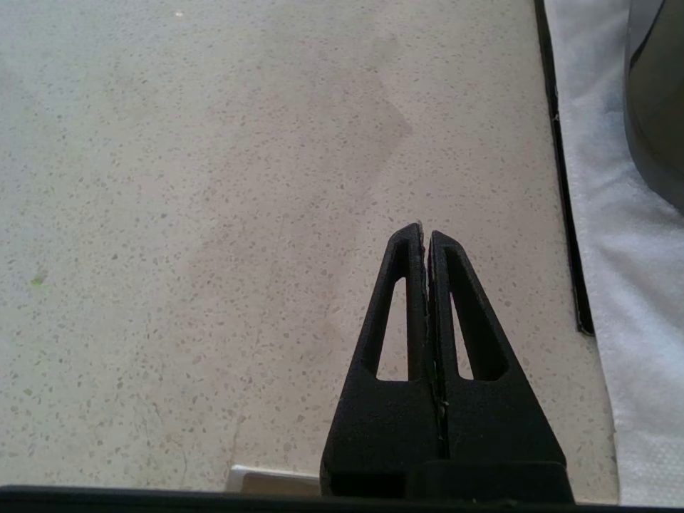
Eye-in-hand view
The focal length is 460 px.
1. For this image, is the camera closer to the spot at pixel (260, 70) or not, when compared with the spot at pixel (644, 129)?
nope
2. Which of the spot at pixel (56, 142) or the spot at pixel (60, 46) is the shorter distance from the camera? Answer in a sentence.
It's the spot at pixel (56, 142).
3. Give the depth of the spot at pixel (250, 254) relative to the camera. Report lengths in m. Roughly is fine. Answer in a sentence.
I'd say 0.34m.
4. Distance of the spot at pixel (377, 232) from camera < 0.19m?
nope
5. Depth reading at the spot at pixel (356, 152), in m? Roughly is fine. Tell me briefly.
Roughly 0.38m.
